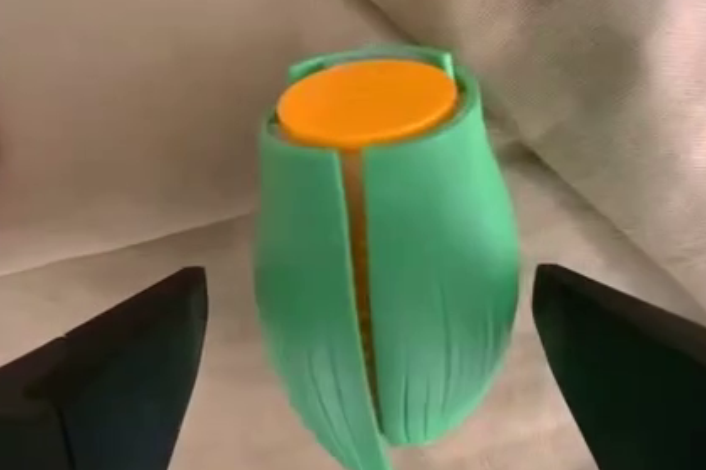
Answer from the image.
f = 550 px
Robot, how far forward along the tool axis is the tan cloth located at (642, 10) from your fingertips in mm? Just the number.
16
What left/right and up/down correction puts the tan cloth located at (642, 10) dead ahead of the jaws in mm?
right 51, up 52
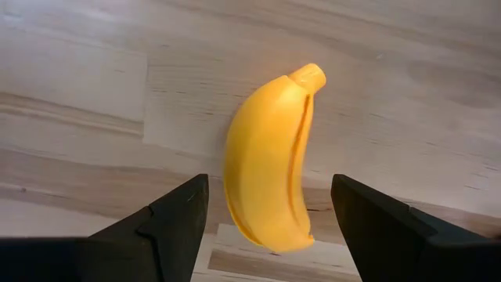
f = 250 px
What left/right and up/down correction puts the yellow toy banana located at (268, 131) dead ahead of the jaws in mm?
left 4, up 27
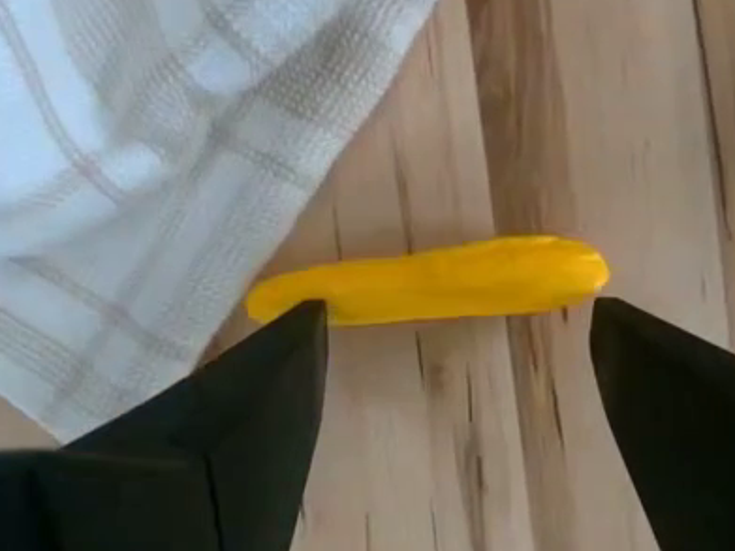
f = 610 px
What left/right and up/down correction puts the cloth located at (100, 49) dead ahead of the jaws in mm?
left 59, up 47
